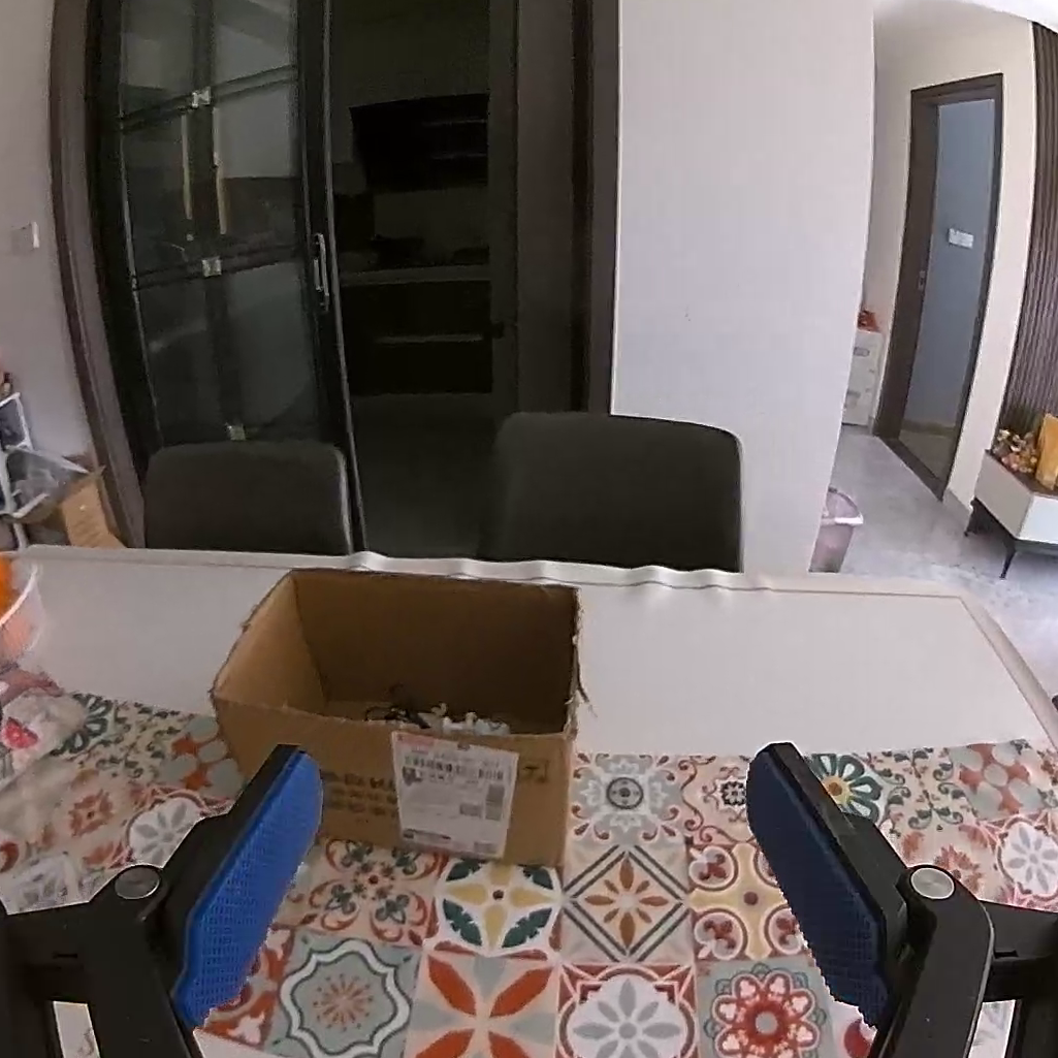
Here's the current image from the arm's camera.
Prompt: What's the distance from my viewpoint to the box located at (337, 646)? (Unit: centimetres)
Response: About 52.6 centimetres.

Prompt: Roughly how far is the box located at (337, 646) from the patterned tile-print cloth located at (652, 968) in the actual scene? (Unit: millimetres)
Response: About 359 millimetres.

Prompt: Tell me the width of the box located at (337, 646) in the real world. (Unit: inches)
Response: About 8.1 inches.

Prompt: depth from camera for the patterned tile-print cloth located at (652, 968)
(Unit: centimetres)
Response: About 36.6 centimetres.

